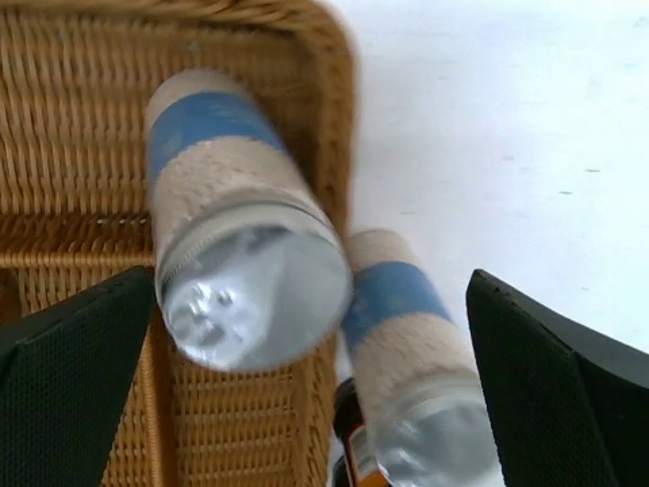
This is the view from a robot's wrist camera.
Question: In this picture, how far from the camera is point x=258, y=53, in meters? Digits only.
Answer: 0.276

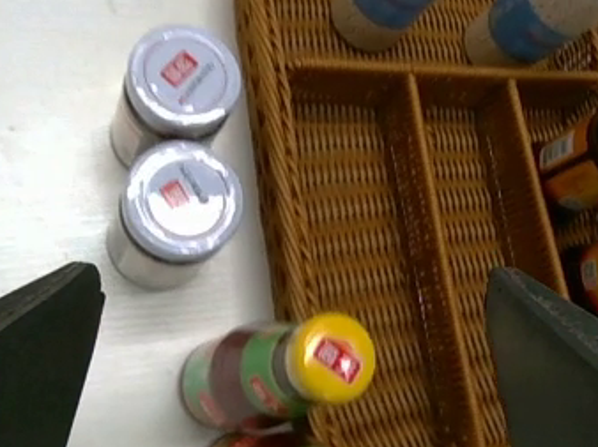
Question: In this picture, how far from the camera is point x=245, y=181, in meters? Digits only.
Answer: 0.469

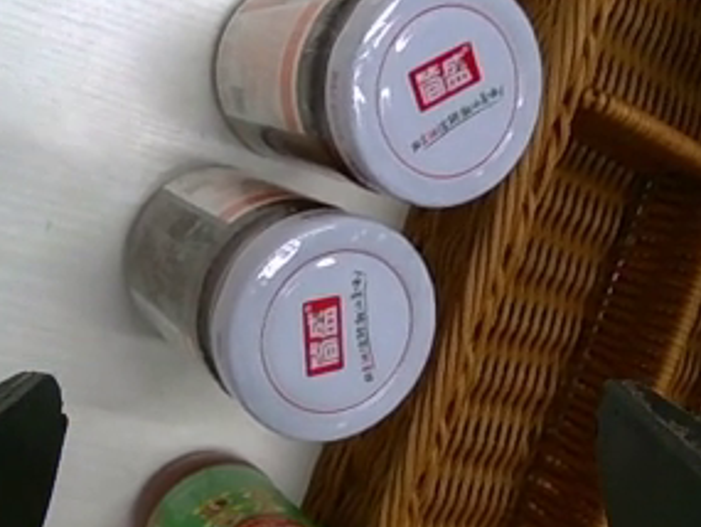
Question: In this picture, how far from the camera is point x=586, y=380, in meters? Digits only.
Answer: 0.401

